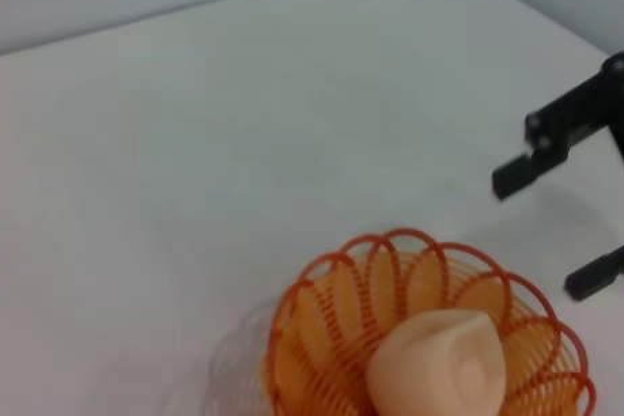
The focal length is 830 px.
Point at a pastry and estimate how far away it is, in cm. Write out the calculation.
Position in the image: (441, 377)
Edge pixels: (366, 373), (506, 373)
Span in the image = 506 - 366 = 140 px
Real span ~ 6.0 cm
Depth = focal length * real span / span in the image = 830 * 6.0 / 140 = 35.6 cm
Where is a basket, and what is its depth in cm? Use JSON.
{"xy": [320, 320], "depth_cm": 37.8}
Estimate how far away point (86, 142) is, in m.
0.463
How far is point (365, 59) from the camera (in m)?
0.670
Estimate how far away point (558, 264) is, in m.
0.543
